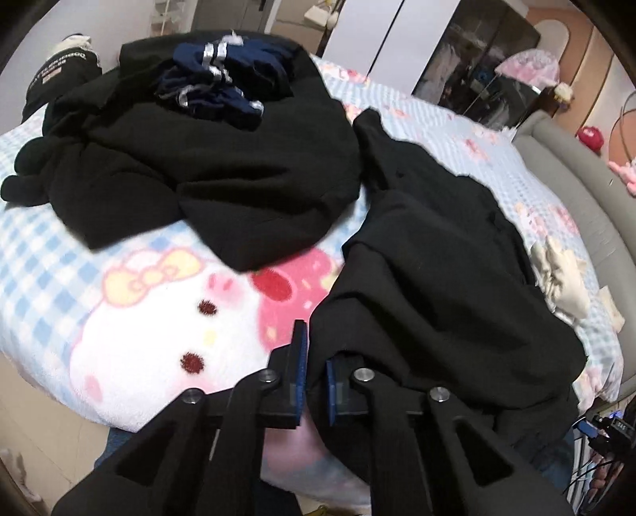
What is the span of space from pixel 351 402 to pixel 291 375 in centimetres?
2.3

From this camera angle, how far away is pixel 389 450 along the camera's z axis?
4.5 cm

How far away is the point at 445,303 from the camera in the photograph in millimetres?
141

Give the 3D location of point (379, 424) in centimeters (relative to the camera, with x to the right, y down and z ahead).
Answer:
(1.7, 4.6, 5.5)

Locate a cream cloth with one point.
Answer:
[562,278]

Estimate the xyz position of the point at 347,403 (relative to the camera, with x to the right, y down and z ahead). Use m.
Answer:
(0.010, 0.046, 0.069)

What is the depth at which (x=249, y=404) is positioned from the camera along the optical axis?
0.209ft

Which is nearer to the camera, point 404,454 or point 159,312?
point 404,454

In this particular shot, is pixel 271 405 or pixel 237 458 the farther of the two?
pixel 271 405

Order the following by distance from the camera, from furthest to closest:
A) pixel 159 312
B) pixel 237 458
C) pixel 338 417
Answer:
pixel 159 312 → pixel 338 417 → pixel 237 458

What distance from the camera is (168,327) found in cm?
11.1

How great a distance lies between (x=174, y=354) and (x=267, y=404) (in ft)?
0.221

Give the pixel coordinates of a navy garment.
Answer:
(215, 87)

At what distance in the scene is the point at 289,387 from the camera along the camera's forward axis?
7.4 centimetres

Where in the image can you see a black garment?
(438, 278)

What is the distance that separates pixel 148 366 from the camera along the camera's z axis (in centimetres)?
9.6

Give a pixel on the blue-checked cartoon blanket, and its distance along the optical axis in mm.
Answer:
(159, 318), 111 mm

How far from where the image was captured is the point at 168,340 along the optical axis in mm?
107

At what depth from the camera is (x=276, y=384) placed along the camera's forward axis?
7.4 cm

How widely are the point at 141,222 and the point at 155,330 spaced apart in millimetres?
76
